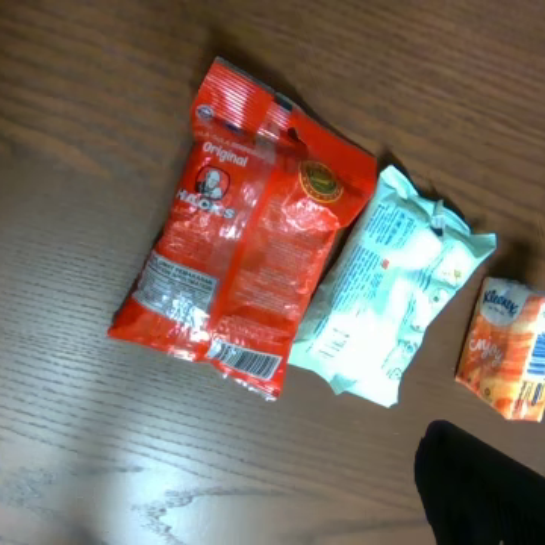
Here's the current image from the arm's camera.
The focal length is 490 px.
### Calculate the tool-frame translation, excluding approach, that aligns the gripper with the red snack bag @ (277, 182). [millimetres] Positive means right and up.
+41, +1

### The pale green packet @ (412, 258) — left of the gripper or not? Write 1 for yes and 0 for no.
0

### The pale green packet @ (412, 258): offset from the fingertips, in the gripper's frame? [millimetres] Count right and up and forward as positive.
+122, -45, +188

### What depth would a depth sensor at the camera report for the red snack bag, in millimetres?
260

